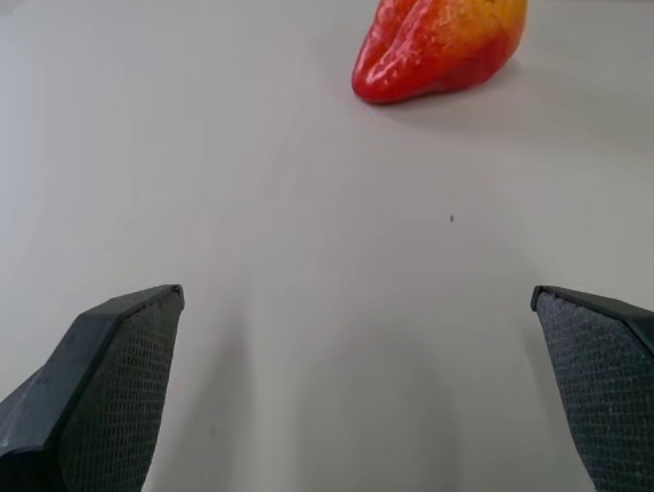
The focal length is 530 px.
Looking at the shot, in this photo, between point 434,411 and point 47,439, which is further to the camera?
point 434,411

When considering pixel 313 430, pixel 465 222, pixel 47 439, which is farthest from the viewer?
pixel 465 222

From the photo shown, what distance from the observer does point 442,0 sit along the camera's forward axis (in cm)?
19.9

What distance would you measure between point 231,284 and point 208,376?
2.9 cm

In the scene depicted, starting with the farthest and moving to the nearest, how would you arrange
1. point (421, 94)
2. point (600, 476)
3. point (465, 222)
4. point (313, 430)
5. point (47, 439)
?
1. point (421, 94)
2. point (465, 222)
3. point (313, 430)
4. point (600, 476)
5. point (47, 439)

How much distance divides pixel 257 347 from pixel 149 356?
44 millimetres

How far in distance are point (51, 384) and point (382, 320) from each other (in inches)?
3.32

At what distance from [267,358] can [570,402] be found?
0.067 m

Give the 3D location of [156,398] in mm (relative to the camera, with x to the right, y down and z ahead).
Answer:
(-30, 26, 89)

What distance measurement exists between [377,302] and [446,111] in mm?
108

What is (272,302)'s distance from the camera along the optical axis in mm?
138

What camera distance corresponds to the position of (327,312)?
135 millimetres

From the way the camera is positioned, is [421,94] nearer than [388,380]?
No

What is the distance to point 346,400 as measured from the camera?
4.61 inches

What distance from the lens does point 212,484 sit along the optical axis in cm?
10.4

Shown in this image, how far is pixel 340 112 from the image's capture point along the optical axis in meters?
0.213

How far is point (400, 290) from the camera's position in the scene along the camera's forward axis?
0.139 metres

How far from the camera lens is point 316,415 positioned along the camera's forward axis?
4.51 inches

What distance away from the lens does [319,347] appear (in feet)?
0.418

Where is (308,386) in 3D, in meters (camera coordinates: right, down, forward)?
(-0.004, 0.032, 0.120)

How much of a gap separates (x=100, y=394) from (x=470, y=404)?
0.257ft

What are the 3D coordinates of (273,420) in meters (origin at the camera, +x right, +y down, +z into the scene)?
(-0.012, 0.038, 0.114)

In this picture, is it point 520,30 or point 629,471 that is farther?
point 520,30
